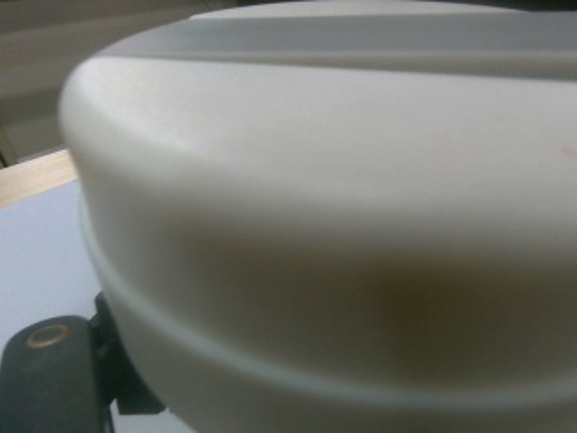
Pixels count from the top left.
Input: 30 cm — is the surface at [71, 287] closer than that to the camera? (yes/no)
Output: yes
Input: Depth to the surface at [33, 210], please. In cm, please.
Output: around 23.2 cm
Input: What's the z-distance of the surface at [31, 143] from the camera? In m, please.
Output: around 1.247 m
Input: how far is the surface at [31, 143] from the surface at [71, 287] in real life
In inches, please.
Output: around 50.7 in
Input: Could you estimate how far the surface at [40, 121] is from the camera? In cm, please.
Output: around 124.3 cm
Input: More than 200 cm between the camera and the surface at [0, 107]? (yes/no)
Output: no
